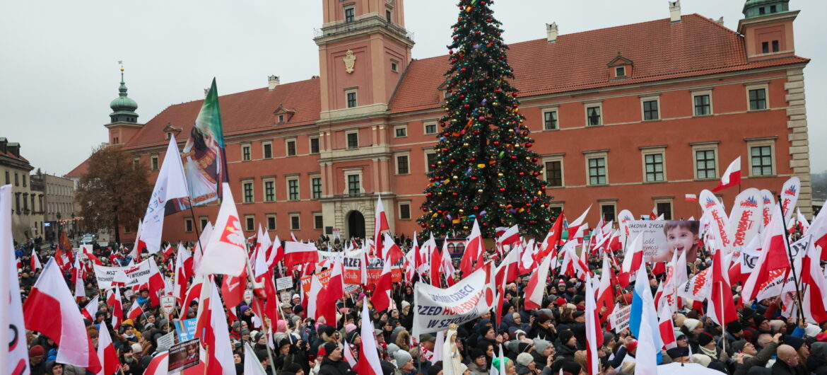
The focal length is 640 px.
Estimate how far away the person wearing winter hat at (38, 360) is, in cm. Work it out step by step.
Edge pixels: (37, 344), (38, 374)
True size ≈ 40.8 cm
Size in pixels = √((38 − 37)² + (374 − 344)²) = 30 px
Distance from the camera = focal length × true size / size in pixels = 640 × 40.8 / 30 = 870.4 cm
